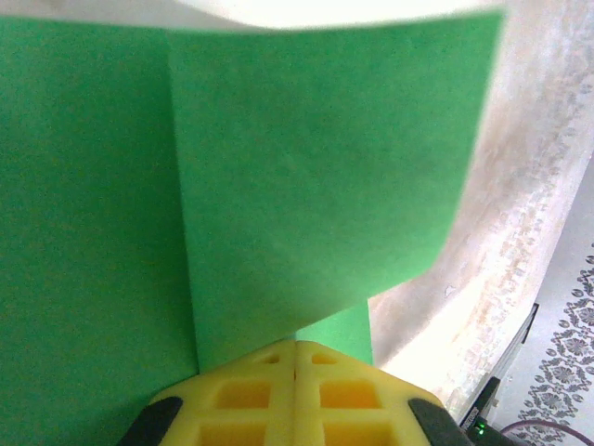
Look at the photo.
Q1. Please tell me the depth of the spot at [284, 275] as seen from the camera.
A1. 3.3 inches

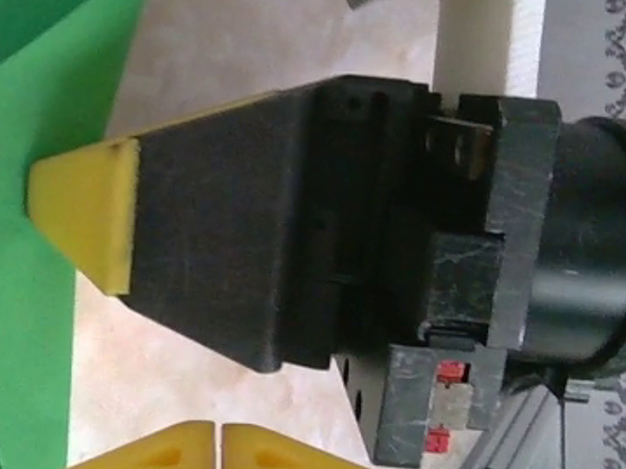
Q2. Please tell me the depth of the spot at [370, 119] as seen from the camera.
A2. 5.5 inches

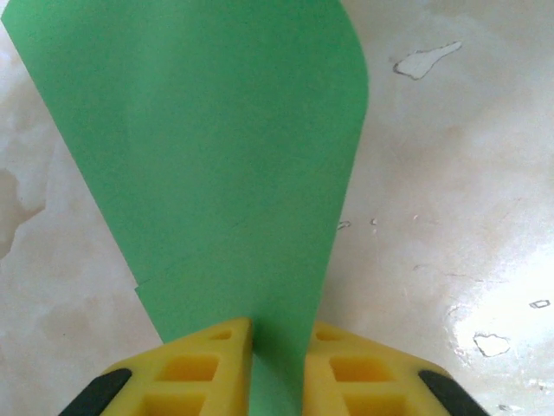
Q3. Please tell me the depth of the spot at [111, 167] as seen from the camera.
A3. 4.5 inches

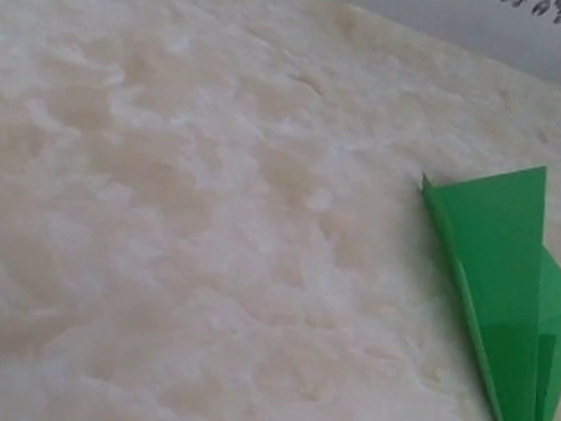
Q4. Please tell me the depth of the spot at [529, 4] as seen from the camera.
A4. 26.2 inches

